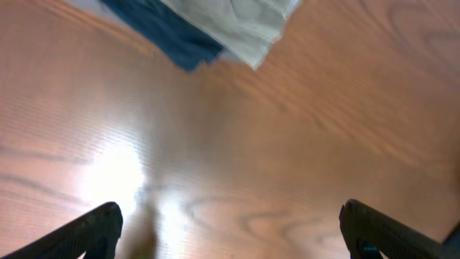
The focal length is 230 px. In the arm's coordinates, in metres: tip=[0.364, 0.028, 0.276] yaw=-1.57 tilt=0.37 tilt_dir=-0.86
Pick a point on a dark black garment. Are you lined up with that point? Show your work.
Dark black garment: pixel (189, 46)
Where the gripper would land: (178, 112)
Offset right in the image ≈ 0.017 m
Offset up in the image ≈ 0.097 m
Image right, in the arm's axes = (cos(yaw), sin(yaw)) = (cos(-1.57), sin(-1.57)) = (0.001, -1.000)
Image up, in the arm's axes = (-sin(yaw), cos(yaw)) = (1.000, 0.001)
Move = offset right × image right + offset up × image up = 0.017 × (0.001, -1.000) + 0.097 × (1.000, 0.001) = (0.097, -0.017) m
Target = tip + move = (0.364, 0.028) + (0.097, -0.017) = (0.461, 0.011) m
Distance to move = √(0.097² + (-0.017)²) = 0.098 m
Lined up (within 0.02 m)? 0.098 ≥ 0.02, so no
